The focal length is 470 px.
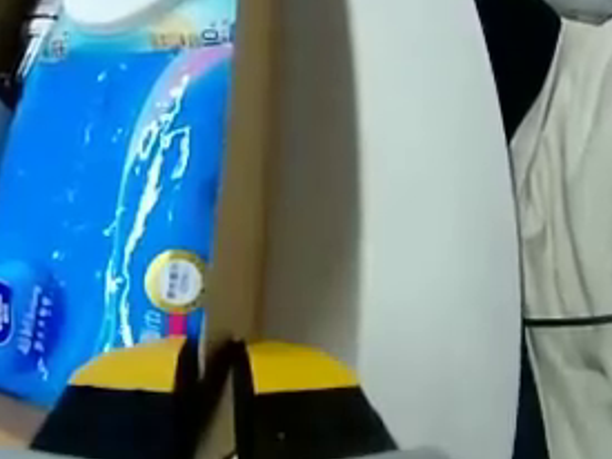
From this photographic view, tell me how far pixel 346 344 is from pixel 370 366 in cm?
1.4

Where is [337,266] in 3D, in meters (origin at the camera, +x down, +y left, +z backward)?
(0.015, -0.013, -0.192)

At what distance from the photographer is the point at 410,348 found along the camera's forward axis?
0.590 feet

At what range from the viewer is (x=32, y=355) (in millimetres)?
125

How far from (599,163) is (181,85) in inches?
9.29

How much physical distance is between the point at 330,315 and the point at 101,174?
0.10 metres

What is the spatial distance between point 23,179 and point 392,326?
15.1cm

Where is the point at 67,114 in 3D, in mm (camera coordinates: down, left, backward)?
(-40, 86, -150)

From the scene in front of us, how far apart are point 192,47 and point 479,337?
0.16 meters

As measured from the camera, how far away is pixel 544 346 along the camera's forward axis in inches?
9.54

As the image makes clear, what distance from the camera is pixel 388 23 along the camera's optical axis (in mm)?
224

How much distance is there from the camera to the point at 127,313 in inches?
5.06

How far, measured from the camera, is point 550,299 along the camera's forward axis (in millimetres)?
248

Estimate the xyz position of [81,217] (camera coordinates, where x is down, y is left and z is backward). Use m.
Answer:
(-0.002, 0.071, -0.137)

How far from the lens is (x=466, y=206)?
19.5 cm

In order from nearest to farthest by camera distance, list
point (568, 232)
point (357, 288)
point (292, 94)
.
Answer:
point (357, 288), point (292, 94), point (568, 232)

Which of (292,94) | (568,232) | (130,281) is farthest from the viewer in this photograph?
(568,232)

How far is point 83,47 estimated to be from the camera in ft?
0.52

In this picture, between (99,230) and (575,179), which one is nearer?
(99,230)

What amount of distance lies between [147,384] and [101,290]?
53mm

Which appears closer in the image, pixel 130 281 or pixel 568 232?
pixel 130 281

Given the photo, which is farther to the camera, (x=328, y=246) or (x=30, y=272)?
(x=328, y=246)

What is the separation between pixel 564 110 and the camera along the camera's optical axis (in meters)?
0.28
